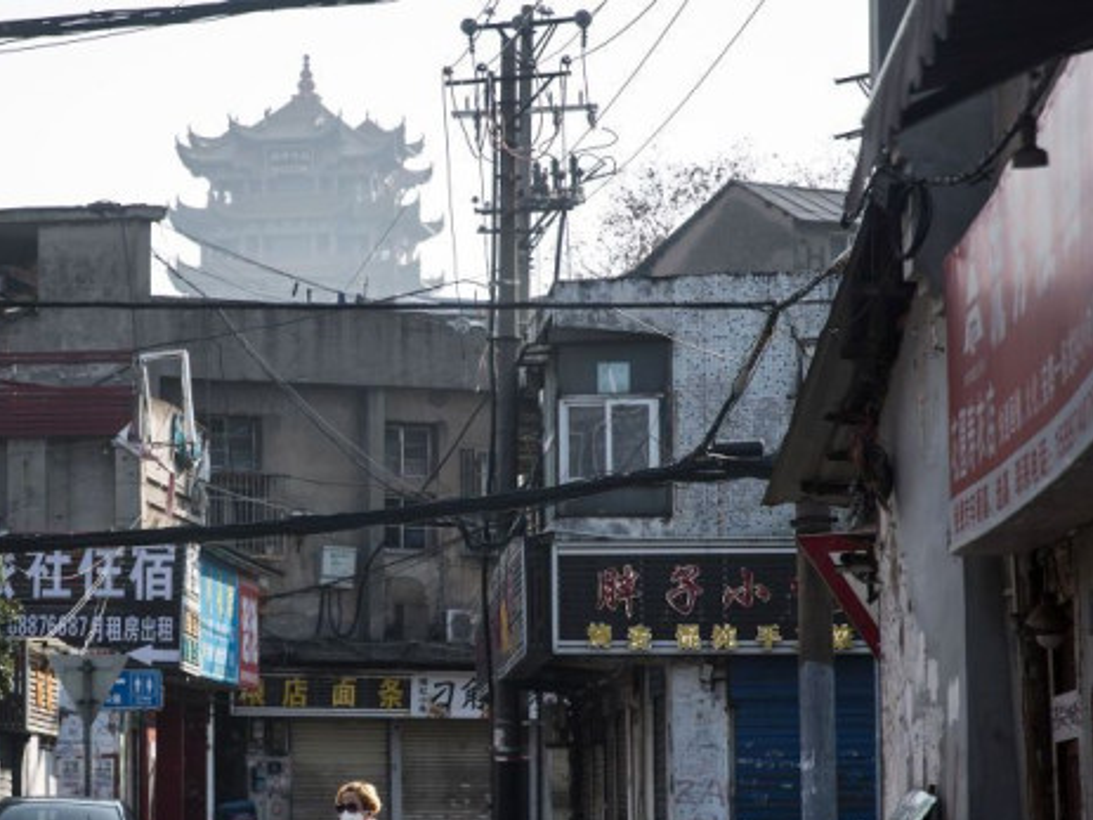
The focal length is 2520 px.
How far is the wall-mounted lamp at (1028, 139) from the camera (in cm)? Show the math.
Edge pixels: (1029, 114), (1029, 170)
True size ≈ 16.8 cm
Size in pixels = 170 - 114 = 56 px
Distance from the camera = focal length × true size / size in pixels = 2520 × 16.8 / 56 = 756.0 cm
